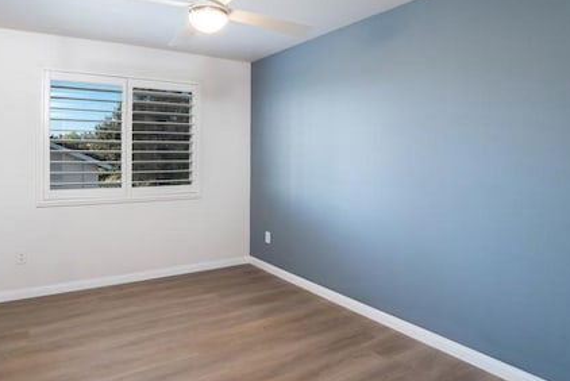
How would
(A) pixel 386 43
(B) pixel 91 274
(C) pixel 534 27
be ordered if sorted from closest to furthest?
(C) pixel 534 27 → (A) pixel 386 43 → (B) pixel 91 274

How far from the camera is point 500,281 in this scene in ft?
8.19

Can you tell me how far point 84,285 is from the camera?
3546 millimetres

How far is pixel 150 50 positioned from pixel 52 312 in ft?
8.82

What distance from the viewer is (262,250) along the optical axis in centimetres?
449

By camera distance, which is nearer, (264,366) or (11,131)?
(264,366)

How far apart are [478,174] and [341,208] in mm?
1219

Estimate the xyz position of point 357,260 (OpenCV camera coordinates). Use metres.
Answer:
(0.60, 0.59, 3.36)

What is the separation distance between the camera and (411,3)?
2839 mm

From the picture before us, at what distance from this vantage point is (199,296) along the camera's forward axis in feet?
11.5

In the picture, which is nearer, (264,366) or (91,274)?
(264,366)

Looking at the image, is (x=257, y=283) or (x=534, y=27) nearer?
(x=534, y=27)

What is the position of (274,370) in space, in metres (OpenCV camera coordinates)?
(-0.08, 1.13, 2.41)

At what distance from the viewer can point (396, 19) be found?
296 centimetres

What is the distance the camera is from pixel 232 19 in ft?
6.81

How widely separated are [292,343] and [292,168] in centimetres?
182

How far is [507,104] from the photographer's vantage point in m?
2.42

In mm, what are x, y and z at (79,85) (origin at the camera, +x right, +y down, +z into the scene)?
(-2020, -1027, 3405)

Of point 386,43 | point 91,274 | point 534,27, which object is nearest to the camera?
point 534,27

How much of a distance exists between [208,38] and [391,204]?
226 centimetres

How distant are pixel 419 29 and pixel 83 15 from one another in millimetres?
2604

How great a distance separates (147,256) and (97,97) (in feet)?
5.66

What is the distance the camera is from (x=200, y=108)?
4.14 metres
